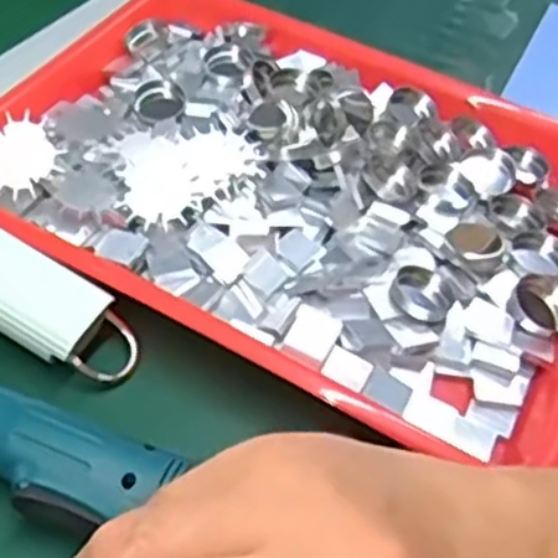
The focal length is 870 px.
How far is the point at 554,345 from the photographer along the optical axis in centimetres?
42.7

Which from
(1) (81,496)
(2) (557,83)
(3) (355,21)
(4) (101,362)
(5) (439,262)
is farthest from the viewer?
(3) (355,21)

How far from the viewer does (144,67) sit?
529 millimetres

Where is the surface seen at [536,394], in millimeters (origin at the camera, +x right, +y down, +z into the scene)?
(117, 53, 417)

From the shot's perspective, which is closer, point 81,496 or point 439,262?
point 81,496

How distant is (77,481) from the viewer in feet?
1.060

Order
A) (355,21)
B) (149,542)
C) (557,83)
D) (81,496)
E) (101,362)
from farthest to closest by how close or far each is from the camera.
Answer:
(355,21), (557,83), (101,362), (81,496), (149,542)

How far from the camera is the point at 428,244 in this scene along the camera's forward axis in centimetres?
45.7

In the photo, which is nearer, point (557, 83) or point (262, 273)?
point (262, 273)

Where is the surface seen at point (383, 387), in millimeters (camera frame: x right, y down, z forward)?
(46, 48, 395)

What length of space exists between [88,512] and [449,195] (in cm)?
27.2

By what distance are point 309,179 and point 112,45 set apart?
169 millimetres

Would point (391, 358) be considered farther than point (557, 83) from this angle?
No

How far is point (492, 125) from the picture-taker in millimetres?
526

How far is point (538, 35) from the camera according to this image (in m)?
0.654

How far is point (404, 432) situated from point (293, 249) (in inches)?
4.63

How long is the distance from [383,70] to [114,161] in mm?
192

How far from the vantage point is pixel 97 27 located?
1.784 ft

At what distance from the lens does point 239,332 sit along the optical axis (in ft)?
1.267

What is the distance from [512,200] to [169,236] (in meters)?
0.195

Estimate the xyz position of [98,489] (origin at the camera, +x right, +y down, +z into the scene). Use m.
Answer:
(-0.067, 0.078, 0.322)

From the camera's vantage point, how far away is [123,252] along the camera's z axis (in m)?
0.416

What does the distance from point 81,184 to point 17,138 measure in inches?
1.55
